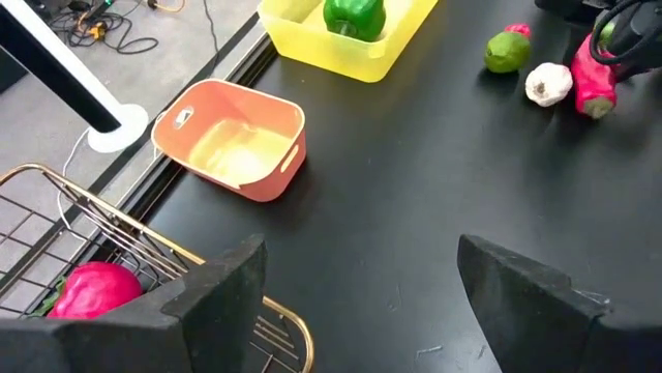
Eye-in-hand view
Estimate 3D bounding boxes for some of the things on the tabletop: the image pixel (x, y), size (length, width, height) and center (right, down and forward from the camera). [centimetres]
orange plastic basket: [250, 143], [15.9, 10.7, 5.9], [-10.3, -4.8, 37.1] cm

